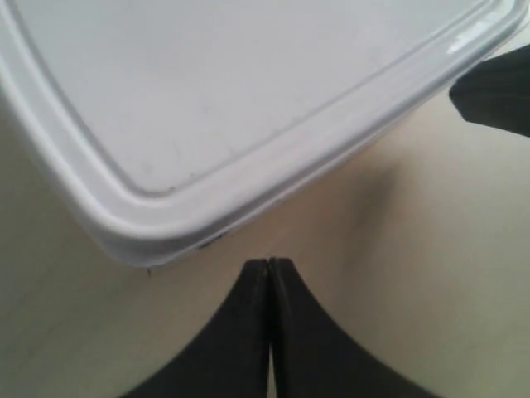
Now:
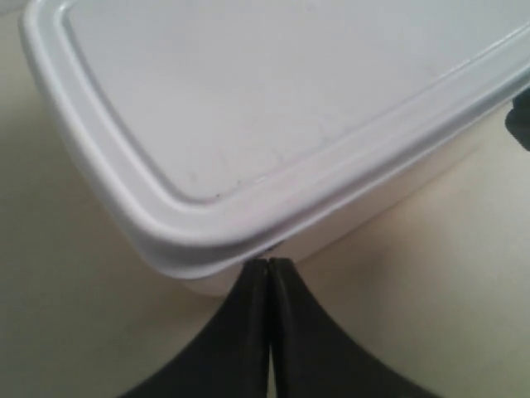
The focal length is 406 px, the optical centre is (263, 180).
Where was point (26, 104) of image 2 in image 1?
out of view
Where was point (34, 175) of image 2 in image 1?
out of view
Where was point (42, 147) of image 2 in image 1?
out of view
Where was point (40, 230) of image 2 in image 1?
out of view
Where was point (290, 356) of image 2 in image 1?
on the gripper
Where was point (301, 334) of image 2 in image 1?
on the gripper
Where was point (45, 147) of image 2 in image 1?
out of view
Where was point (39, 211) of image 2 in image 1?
out of view
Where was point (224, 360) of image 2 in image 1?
on the gripper
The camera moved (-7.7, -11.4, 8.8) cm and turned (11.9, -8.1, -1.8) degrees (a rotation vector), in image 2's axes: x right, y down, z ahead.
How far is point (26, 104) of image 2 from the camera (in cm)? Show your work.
In image 1: out of view, so can't triangulate
Estimated depth ≈ 20.5 cm
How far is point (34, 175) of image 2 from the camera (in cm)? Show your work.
In image 1: out of view, so can't triangulate
Estimated depth ≈ 18.3 cm
